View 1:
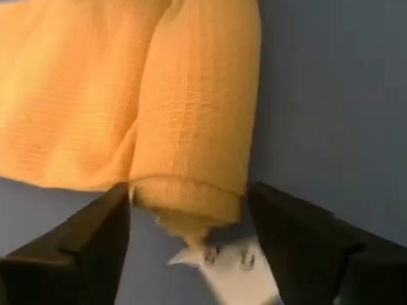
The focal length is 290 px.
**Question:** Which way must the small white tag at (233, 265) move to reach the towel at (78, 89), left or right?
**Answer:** left

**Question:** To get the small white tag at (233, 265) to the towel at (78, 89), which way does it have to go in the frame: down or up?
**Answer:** up

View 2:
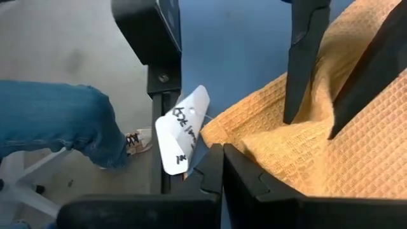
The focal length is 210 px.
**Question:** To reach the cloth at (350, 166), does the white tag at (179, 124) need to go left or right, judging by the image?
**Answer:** right

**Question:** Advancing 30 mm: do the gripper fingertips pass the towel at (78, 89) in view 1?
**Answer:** no

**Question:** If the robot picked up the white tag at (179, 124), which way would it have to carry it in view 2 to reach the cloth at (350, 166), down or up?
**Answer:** down

